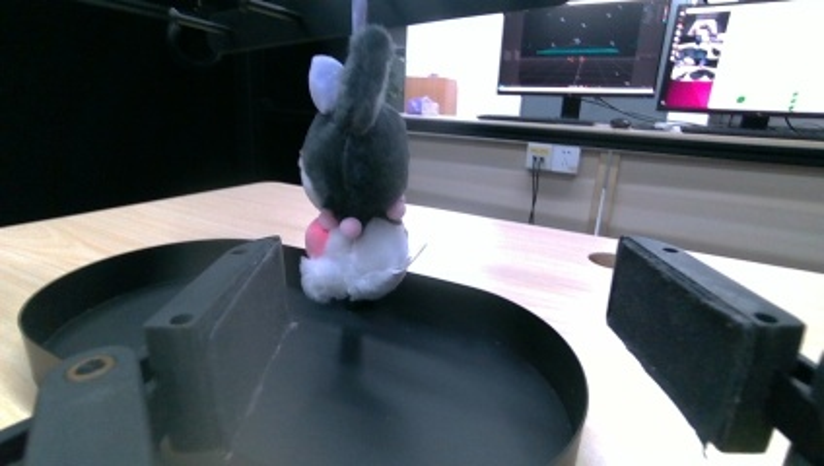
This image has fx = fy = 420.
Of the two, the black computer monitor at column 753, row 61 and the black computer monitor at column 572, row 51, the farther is the black computer monitor at column 572, row 51.
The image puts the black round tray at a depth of 0.22 m.
